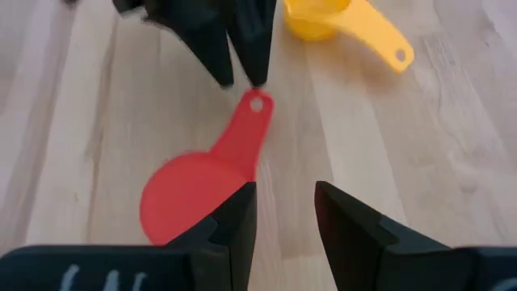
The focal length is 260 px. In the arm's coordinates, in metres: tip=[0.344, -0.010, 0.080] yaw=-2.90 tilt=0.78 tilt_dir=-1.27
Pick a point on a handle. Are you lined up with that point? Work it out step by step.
Handle: at (359, 20)
Going straight down, the gripper lands at: (281, 222)
Gap right in the image: about 0.069 m
Gap up in the image: about 0.159 m
Image right, in the arm's axes = (cos(yaw), sin(yaw)) = (cos(-2.90), sin(-2.90)) = (-0.971, -0.239)
Image up, in the arm's axes = (-sin(yaw), cos(yaw)) = (0.239, -0.971)
Move = gap right * image right + gap up * image up = 0.069 * (-0.971, -0.239) + 0.159 * (0.239, -0.971) = (-0.029, -0.171) m
Goal = tip + move = (0.344, -0.010) + (-0.029, -0.171) = (0.315, -0.181) m
Length of the move = sqrt((-0.029)^2 + (-0.171)^2) = 0.173 m
Lined up (within 0.02 m)? 0.173 >= 0.02, so no
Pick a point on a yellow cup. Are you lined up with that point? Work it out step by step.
Yellow cup: at (317, 17)
Going straight down, the gripper lands at: (281, 222)
Gap right in the image: about 0.034 m
Gap up in the image: about 0.163 m
Image right, in the arm's axes = (cos(yaw), sin(yaw)) = (cos(-2.90), sin(-2.90)) = (-0.971, -0.239)
Image up, in the arm's axes = (-sin(yaw), cos(yaw)) = (0.239, -0.971)
Move = gap right * image right + gap up * image up = 0.034 * (-0.971, -0.239) + 0.163 * (0.239, -0.971) = (0.006, -0.166) m
Goal = tip + move = (0.344, -0.010) + (0.006, -0.166) = (0.350, -0.176) m
Length of the move = sqrt(0.006^2 + (-0.166)^2) = 0.166 m
Lined up (within 0.02 m)? 0.166 >= 0.02, so no
